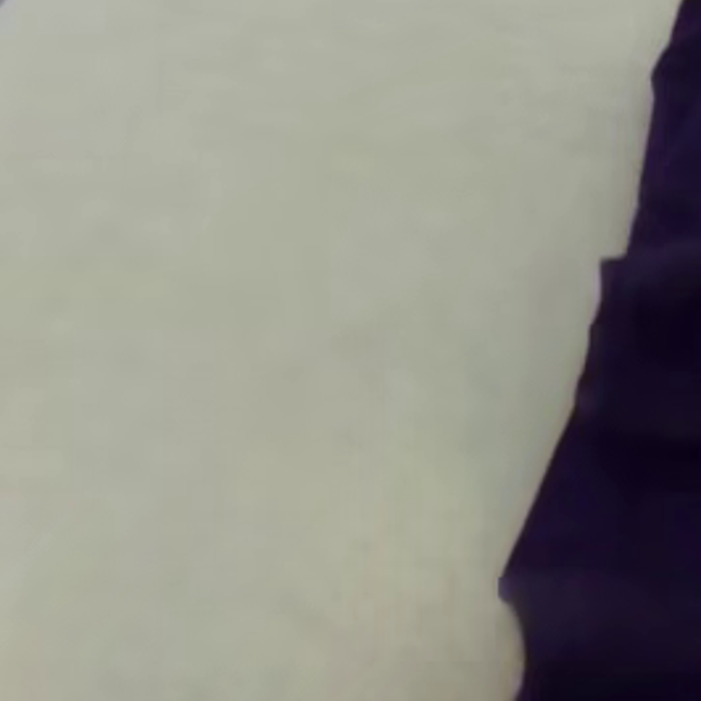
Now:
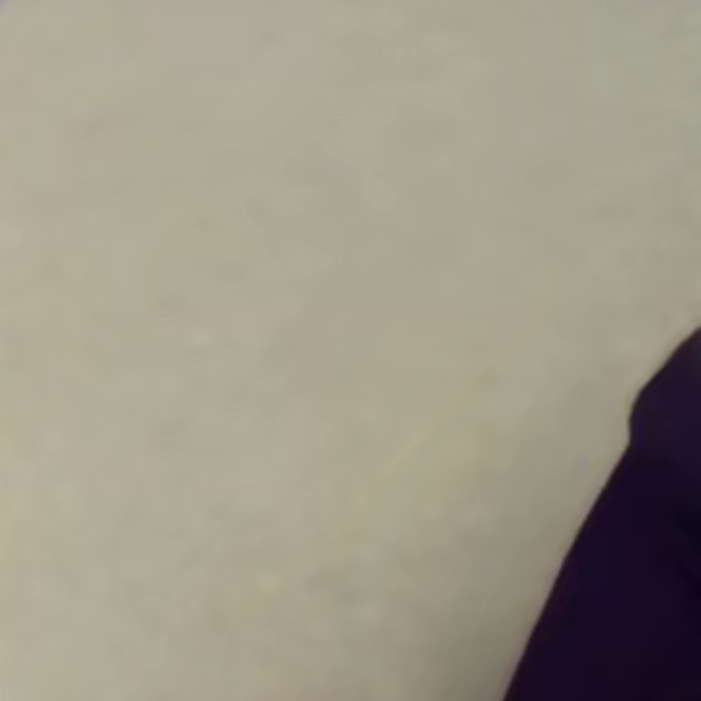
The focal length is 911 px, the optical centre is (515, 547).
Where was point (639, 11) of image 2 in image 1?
out of view
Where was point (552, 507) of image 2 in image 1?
out of view
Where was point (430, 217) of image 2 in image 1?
out of view
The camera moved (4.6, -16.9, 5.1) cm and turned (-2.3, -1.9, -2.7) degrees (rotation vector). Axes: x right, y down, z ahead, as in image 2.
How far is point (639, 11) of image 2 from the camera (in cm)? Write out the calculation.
Match in image 1: out of view, so can't triangulate
Estimated depth ≈ 22.1 cm
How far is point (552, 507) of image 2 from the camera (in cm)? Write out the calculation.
Match in image 1: out of view, so can't triangulate
Estimated depth ≈ 18.2 cm
